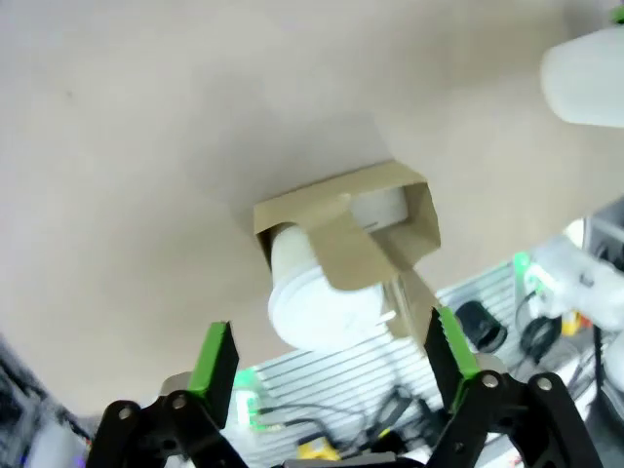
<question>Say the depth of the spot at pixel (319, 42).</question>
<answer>343 millimeters.</answer>
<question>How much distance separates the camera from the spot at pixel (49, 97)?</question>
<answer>305 millimeters.</answer>
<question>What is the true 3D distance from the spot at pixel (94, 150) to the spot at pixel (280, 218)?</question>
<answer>233 millimeters.</answer>
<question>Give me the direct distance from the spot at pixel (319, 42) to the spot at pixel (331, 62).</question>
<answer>26 millimeters.</answer>
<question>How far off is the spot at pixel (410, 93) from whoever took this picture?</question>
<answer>381 millimeters.</answer>
